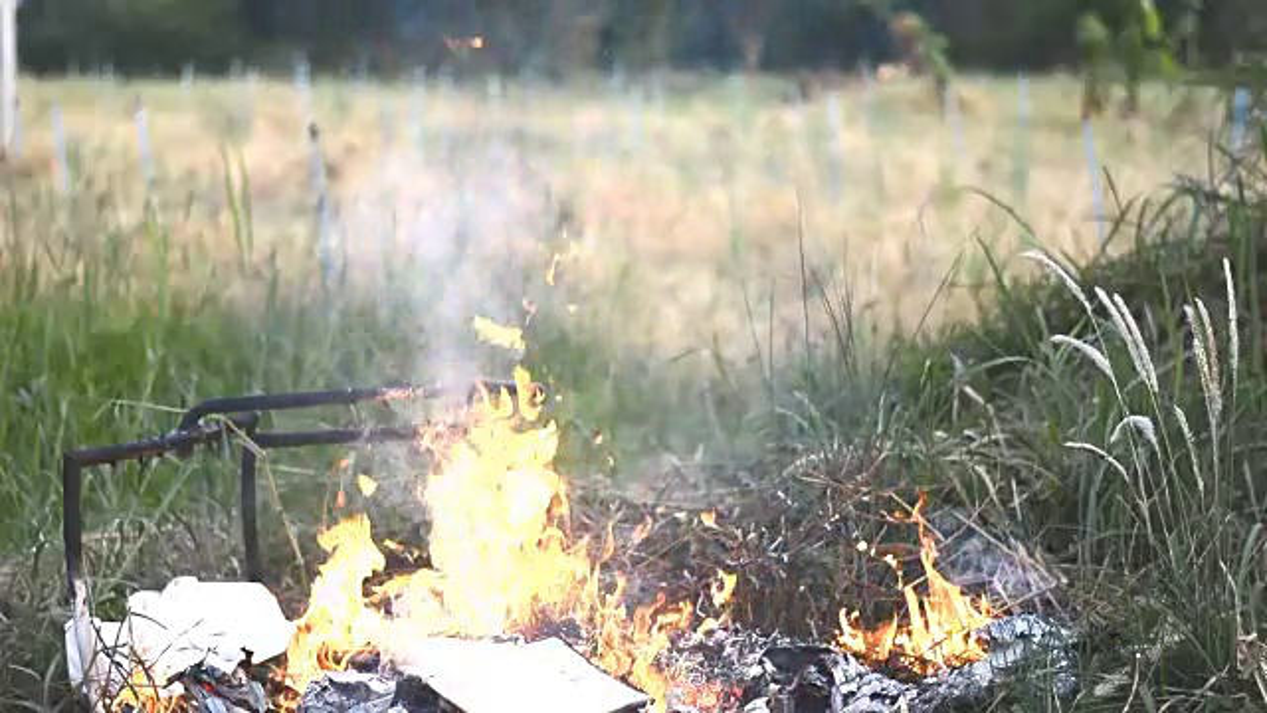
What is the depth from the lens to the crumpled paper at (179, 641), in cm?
446.1
